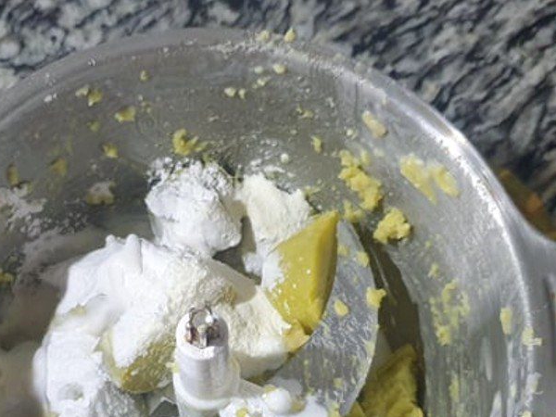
the yellow sweet potato chunk at pixel 306,271 z-depth = 16.7 inches
the yellow sweet potato chunk at pixel 306,271 physical width = 0.8 inches
the yellow sweet potato chunk at pixel 306,271 major axis length = 1.4 inches
estimated width of the yellow crumb at pixel 360,180 = 0.3 inches
depth reading for the yellow crumb at pixel 360,180 = 17.1 inches
true length of the yellow crumb at pixel 360,180 = 0.8 inches
